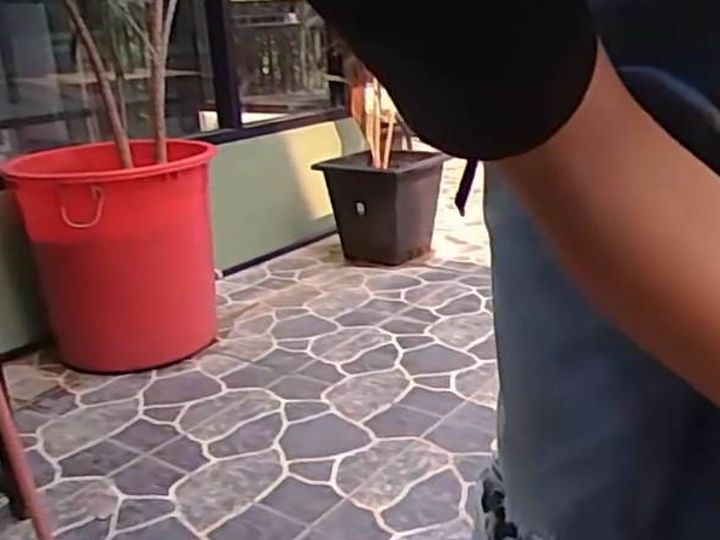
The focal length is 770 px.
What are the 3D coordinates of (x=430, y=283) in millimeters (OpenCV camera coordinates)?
(210, 40, 2290)

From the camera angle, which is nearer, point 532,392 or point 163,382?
point 532,392

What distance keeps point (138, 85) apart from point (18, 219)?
560mm

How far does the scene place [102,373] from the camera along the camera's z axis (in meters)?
1.836

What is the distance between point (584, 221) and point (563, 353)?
138 mm

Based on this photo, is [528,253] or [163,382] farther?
[163,382]

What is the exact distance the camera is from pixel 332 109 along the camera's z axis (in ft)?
9.220

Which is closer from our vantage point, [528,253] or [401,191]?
[528,253]

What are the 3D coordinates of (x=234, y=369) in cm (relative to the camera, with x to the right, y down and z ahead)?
(-28.8, 22.9, 179.2)

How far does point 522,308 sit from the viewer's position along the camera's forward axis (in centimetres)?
46.7

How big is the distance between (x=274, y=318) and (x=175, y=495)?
79.8cm

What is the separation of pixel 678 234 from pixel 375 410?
1.305 m

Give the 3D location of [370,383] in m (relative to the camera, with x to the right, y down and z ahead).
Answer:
(0.023, 0.249, 1.694)

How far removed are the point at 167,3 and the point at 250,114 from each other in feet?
3.128

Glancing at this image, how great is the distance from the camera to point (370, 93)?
2669 millimetres

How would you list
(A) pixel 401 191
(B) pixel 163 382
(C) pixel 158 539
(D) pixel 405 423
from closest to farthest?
(C) pixel 158 539, (D) pixel 405 423, (B) pixel 163 382, (A) pixel 401 191

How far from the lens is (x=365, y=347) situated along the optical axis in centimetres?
188.1

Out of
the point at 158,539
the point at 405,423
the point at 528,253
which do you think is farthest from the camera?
the point at 405,423

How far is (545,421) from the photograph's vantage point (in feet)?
1.508

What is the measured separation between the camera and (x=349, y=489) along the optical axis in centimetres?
129.9

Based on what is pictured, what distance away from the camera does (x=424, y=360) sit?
1.786 meters

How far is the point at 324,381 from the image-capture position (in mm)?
1714

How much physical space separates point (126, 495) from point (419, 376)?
26.46 inches
